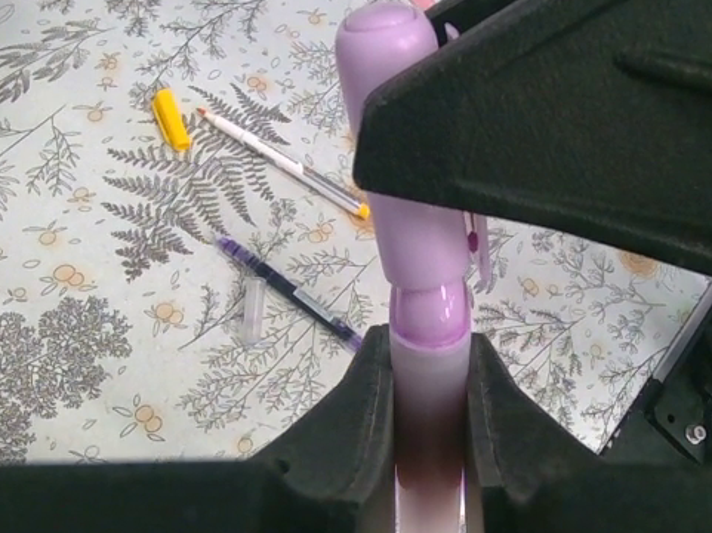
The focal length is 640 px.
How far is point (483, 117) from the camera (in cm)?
8.0
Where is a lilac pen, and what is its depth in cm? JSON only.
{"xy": [385, 40], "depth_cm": 8.4}
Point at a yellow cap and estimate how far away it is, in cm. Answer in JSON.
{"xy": [168, 114], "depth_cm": 41.4}
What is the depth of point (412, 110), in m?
0.079
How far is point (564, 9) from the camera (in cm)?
7.4
